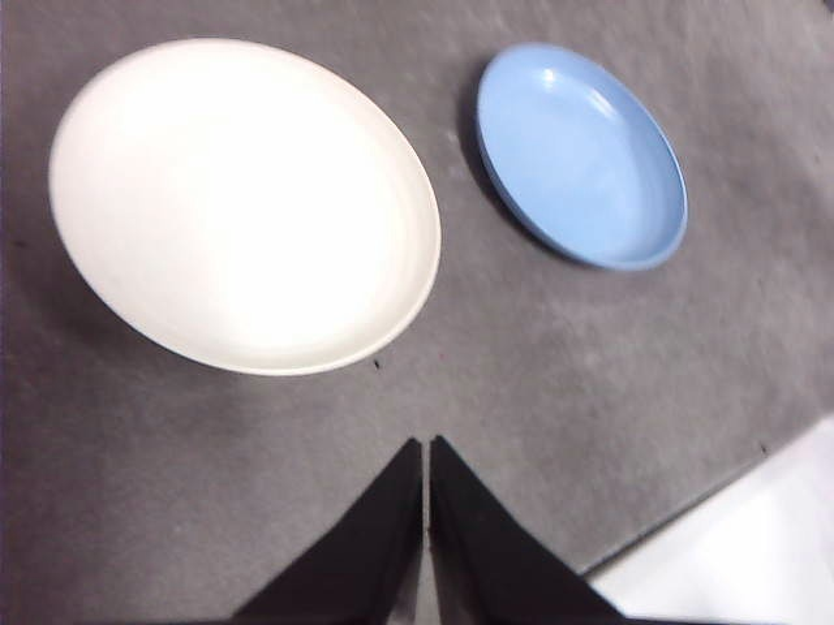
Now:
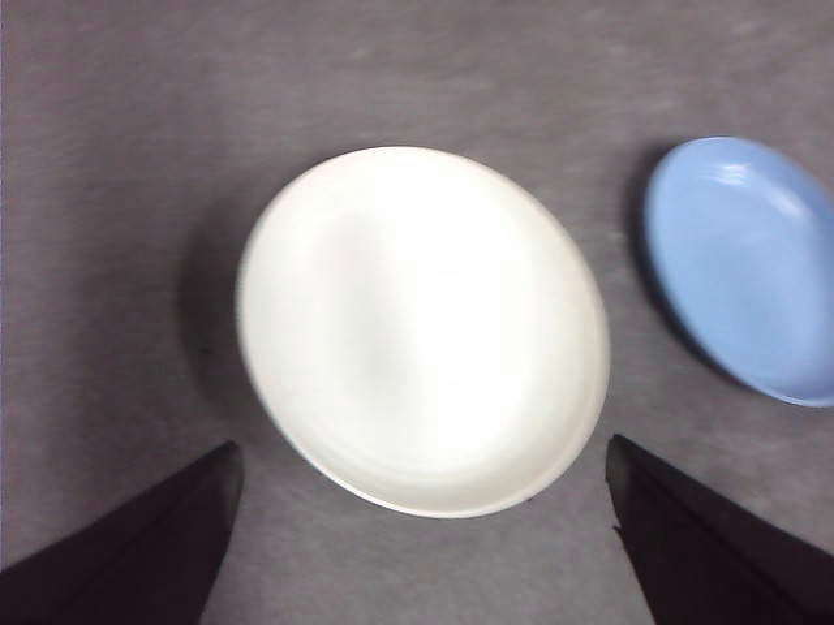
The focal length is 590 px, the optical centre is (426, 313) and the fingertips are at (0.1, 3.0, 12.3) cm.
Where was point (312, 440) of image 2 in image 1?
[134, 309]
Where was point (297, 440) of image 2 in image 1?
[118, 307]
